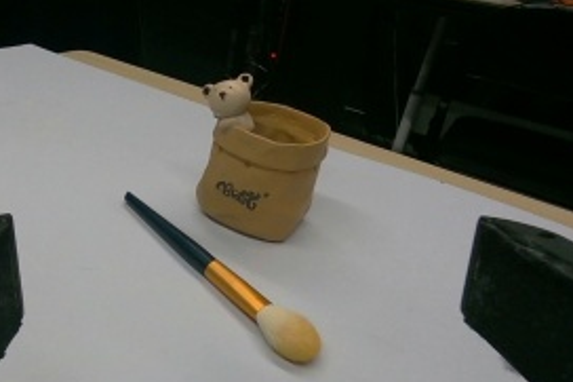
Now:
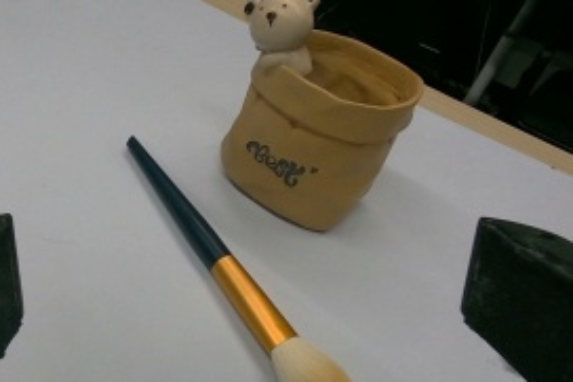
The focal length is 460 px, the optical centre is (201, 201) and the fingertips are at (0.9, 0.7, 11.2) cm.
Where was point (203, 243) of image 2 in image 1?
[194, 256]
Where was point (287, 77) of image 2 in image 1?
[238, 132]
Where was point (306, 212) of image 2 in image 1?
[266, 227]
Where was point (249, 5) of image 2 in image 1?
[206, 89]
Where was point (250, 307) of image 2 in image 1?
[235, 290]
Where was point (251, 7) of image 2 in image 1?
[208, 90]
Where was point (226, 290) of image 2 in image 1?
[216, 283]
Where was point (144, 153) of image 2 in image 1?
[139, 202]
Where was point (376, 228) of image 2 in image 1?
[318, 236]
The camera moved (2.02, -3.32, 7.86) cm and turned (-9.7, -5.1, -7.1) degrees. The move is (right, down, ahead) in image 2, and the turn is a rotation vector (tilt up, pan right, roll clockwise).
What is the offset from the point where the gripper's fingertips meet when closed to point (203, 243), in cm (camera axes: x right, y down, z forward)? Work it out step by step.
Same point in image 1: (194, 256)
Lens distortion: small
Without the rotation = (194, 256) rotated by (9.7, 5.1, 7.1) degrees = (233, 179)
Disparity in y = 179 - 243 = -64 px
Pixels from centre = 179 - 201 = -22 px
Depth = (focal length * move down - pixels from centre * move ahead) / disparity = (460 * (-3.32) - (-22) * 7.86) / (-64) = (-1527.2 - (-172.92)) / (-64) = -1354.28 / (-64) = 21.2 cm
Right of the camera = (x - centre x) * depth / focal length = (203 - 201) * 21.2 / 460 = 0.1 cm
Down from the camera = (y - centre y) * depth / focal length = (243 - 201) * 21.2 / 460 = 1.9 cm
From the fingertips = (right, down, depth) - fingertips = (0.1, 1.9, 21.2) - (0.9, 0.7, 11.2) = (-0.8, 1.2, 10.0) cm
Is that point where the fingertips would close? no
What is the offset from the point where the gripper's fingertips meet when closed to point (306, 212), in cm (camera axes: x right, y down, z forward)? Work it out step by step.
Same point in image 1: (266, 227)
Lens distortion: small
Without the rotation = (266, 227) rotated by (9.7, 5.1, 7.1) degrees = (310, 159)
Disparity in y = 159 - 212 = -53 px
Pixels from centre = 159 - 201 = -42 px
Depth = (focal length * move down - pixels from centre * move ahead) / disparity = (460 * (-3.32) - (-42) * 7.86) / (-53) = (-1527.2 - (-330.12)) / (-53) = -1197.08 / (-53) = 22.6 cm
Right of the camera = (x - centre x) * depth / focal length = (306 - 201) * 22.6 / 460 = 5.2 cm
Down from the camera = (y - centre y) * depth / focal length = (212 - 201) * 22.6 / 460 = 0.5 cm
From the fingertips = (right, down, depth) - fingertips = (5.2, 0.5, 22.6) - (0.9, 0.7, 11.2) = (4.3, -0.2, 11.4) cm
Is that point where the fingertips would close? no
